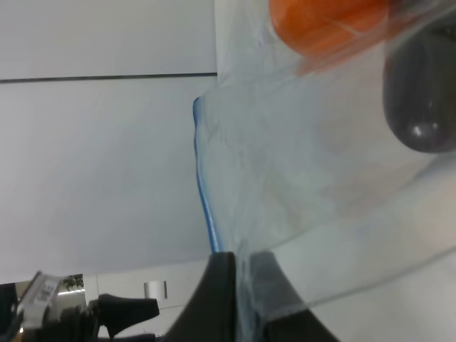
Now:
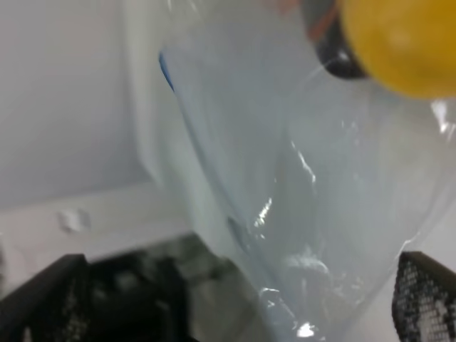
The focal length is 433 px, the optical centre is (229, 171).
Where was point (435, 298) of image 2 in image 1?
on the gripper
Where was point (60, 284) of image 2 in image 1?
on the gripper
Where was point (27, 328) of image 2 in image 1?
on the gripper
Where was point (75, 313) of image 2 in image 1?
on the gripper
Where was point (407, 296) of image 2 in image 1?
on the gripper
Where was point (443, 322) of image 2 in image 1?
on the gripper
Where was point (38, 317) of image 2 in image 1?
on the gripper
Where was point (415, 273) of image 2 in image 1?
on the gripper
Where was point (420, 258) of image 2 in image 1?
on the gripper
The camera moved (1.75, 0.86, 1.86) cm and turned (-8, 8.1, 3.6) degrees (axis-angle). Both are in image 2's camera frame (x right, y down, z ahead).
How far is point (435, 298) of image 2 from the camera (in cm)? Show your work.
Match in image 1: it moves with the camera, so can't triangulate
Depth ≈ 10.1 cm
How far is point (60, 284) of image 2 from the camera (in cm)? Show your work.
Match in image 1: it moves with the camera, so can't triangulate
Depth ≈ 10.4 cm
